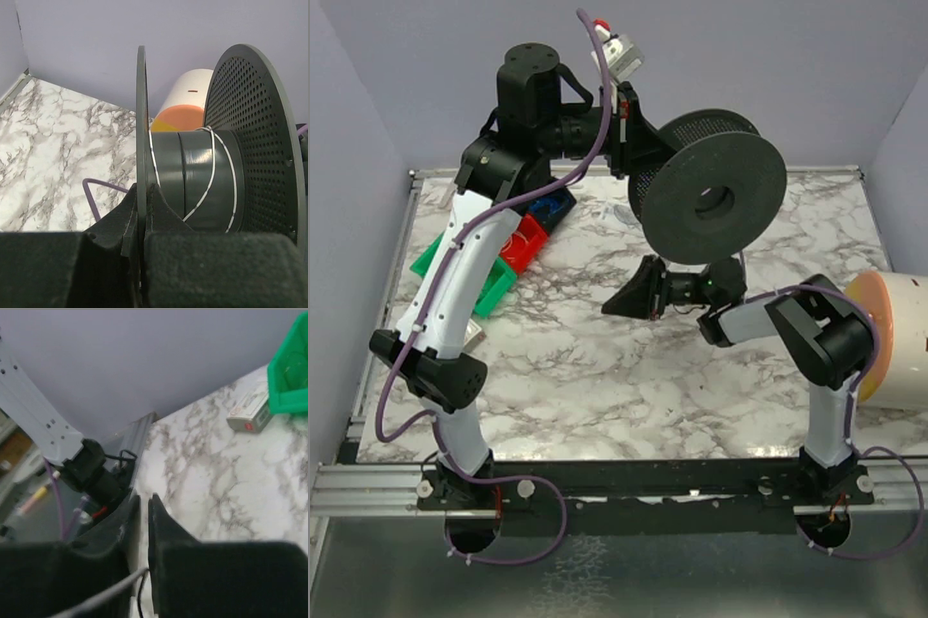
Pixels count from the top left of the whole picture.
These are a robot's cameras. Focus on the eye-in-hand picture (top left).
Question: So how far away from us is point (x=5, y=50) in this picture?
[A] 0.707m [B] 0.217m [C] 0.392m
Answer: [A] 0.707m

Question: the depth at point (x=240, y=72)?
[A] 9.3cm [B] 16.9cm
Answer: [B] 16.9cm

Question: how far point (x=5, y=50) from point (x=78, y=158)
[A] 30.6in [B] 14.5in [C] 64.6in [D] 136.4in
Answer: [B] 14.5in

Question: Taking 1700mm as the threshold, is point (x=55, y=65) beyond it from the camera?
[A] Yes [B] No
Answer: [B] No

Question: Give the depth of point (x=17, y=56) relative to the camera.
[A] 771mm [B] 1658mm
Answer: [A] 771mm

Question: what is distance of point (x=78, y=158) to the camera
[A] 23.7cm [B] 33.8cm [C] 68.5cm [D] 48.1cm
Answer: [C] 68.5cm

